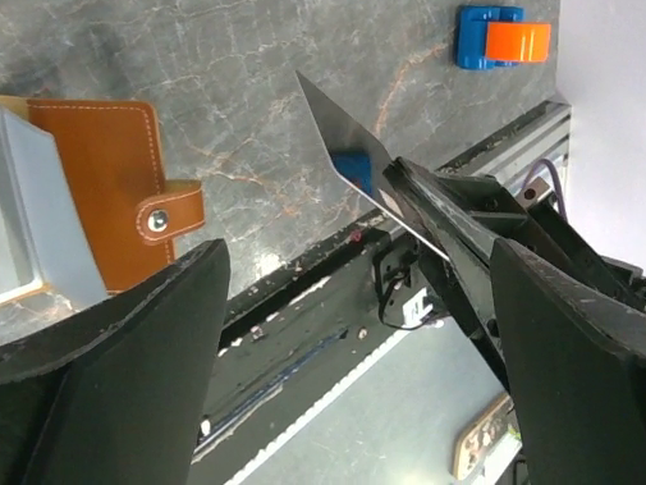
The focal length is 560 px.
**Could you estimate how far the brown leather bifold card holder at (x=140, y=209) is from the fingertips of the gripper in cm?**
13.0 cm

